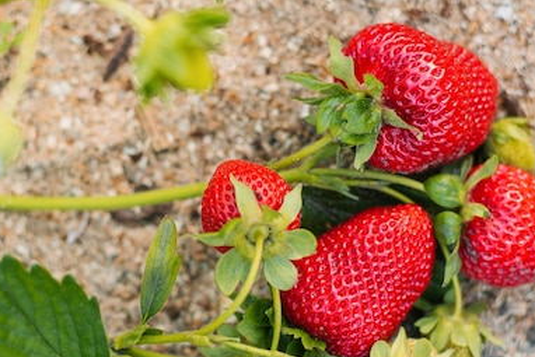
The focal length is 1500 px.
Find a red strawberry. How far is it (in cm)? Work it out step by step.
Pixel: (363, 279)
Endpoints: (314, 336), (423, 210)
Size in pixels = sqrt((423 - 314)^2 + (336 - 210)^2) = 167 px
Physical size ≈ 3.8 cm
Distance = focal length * physical size / size in pixels = 1500 * 3.8 / 167 = 34.1 cm
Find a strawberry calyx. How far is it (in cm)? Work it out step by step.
Pixel: (349, 105)
Endpoints: (328, 38), (377, 140)
Size in pixels = sqrt((377 - 328)^2 + (140 - 38)^2) = 113 px
Physical size ≈ 2.6 cm
Distance = focal length * physical size / size in pixels = 1500 * 2.6 / 113 = 34.5 cm
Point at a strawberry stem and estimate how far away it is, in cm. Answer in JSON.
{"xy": [70, 199], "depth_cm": 37.2}
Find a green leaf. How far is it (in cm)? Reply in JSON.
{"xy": [41, 329], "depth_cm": 32.6}
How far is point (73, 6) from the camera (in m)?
0.389
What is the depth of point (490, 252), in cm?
35.2
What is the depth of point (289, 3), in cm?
38.6
